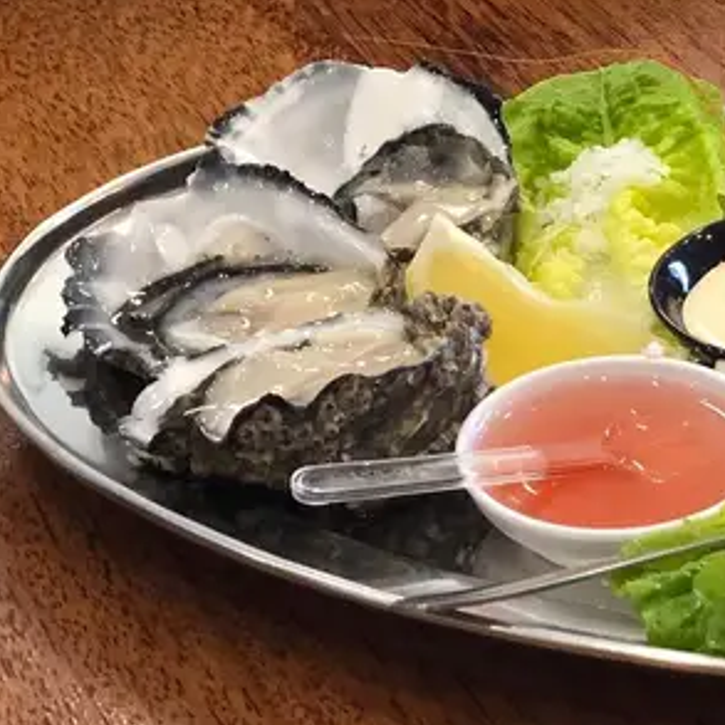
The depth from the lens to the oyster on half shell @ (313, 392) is 810 mm.
